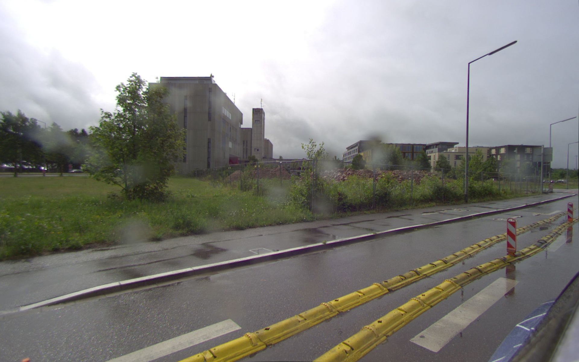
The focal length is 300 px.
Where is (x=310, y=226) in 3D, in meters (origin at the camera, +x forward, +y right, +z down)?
(8.57, 0.71, 1.34)

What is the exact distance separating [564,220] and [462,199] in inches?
286

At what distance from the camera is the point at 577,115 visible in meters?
35.3

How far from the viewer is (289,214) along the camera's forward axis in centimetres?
974

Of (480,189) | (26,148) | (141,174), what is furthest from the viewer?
(26,148)

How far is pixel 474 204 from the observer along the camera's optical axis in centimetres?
1718

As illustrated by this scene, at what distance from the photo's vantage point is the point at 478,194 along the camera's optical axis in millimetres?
20657

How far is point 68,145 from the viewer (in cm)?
5714

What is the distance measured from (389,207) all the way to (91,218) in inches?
440

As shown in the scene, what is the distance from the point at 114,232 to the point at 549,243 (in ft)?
32.8

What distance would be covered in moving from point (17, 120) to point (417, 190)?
59.2m

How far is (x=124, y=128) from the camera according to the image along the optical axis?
493 inches

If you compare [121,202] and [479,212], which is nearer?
[121,202]

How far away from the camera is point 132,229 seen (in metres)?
6.70

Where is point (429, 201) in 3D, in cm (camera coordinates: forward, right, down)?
(1608, 775, 122)

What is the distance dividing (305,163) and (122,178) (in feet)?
26.2

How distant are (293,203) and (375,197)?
4333mm

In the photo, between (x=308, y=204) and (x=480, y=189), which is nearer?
(x=308, y=204)

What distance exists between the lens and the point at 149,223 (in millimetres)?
7341

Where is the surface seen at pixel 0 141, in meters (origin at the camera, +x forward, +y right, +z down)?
(46.82, -44.65, -5.43)

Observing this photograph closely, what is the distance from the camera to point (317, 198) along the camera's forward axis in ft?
35.3

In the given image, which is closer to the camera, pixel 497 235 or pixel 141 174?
pixel 497 235

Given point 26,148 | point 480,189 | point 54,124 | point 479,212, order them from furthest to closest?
point 54,124 > point 26,148 > point 480,189 > point 479,212
